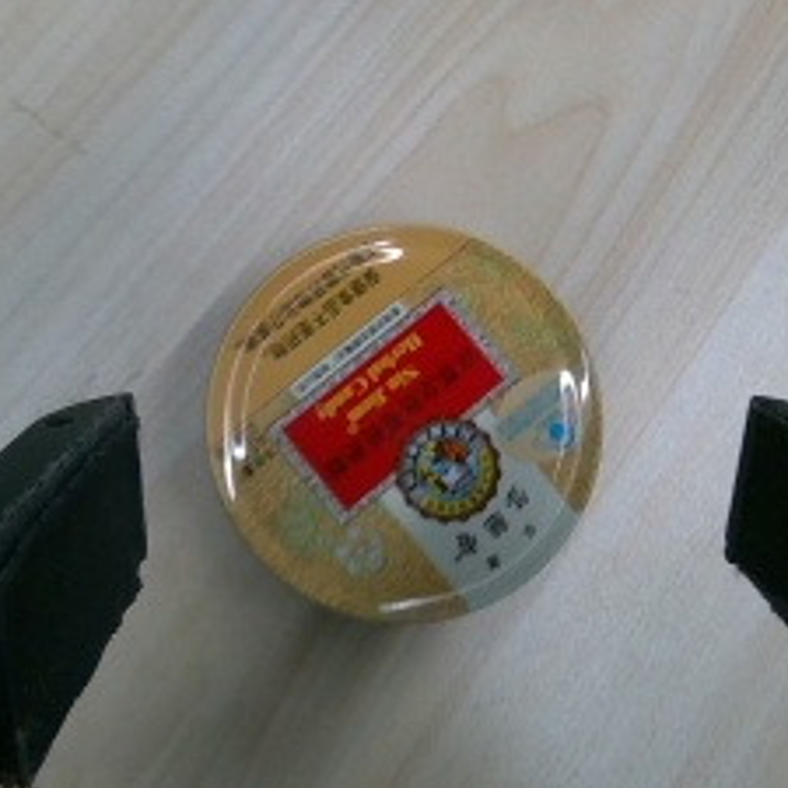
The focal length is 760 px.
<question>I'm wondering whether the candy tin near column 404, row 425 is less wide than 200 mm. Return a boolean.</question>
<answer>True</answer>
